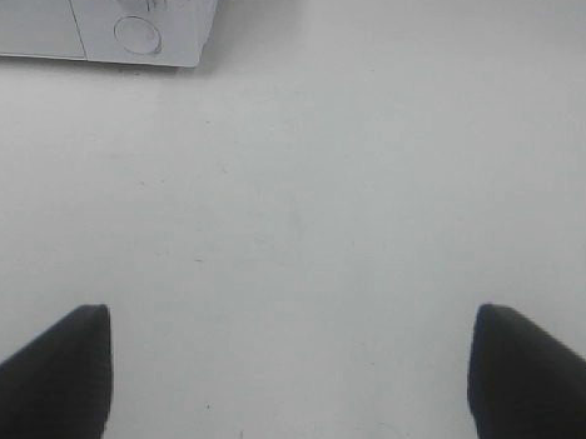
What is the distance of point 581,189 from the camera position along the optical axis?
0.471 m

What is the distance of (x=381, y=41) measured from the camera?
1.872ft

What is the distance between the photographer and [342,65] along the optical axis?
549 mm

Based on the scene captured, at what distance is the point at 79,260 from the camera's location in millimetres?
419

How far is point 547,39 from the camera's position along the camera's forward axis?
58.3cm

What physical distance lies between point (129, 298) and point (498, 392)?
1.068 ft

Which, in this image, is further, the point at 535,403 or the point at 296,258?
the point at 296,258

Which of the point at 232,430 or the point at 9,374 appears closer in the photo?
the point at 9,374

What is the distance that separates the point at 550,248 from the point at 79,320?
39.3 cm

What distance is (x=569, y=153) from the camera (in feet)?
1.619

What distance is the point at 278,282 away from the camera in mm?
412

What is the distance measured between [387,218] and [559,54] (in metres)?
0.262

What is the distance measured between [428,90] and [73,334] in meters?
0.474

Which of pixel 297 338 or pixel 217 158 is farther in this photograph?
pixel 217 158

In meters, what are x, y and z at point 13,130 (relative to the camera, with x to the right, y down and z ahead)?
(-0.218, -0.069, 0.488)

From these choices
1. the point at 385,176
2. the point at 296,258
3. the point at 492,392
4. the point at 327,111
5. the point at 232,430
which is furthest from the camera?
the point at 327,111

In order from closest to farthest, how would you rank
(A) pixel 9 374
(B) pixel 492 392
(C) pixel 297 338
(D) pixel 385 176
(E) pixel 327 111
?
(A) pixel 9 374
(B) pixel 492 392
(C) pixel 297 338
(D) pixel 385 176
(E) pixel 327 111

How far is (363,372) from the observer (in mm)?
378

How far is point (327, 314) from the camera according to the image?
399mm

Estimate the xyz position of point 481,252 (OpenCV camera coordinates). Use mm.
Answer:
(129, 22, 433)

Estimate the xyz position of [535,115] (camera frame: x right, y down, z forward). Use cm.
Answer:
(20.1, -8.6, 51.8)

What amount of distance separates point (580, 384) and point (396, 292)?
32.3cm

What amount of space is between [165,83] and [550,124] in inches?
12.65
